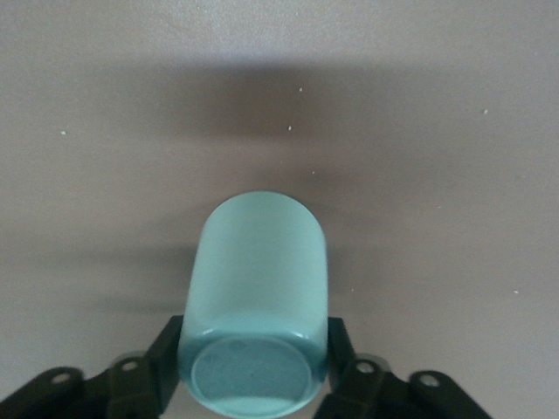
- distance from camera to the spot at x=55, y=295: 20.6 cm
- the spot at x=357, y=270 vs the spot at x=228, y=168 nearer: the spot at x=228, y=168
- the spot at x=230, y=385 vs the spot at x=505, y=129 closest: the spot at x=230, y=385
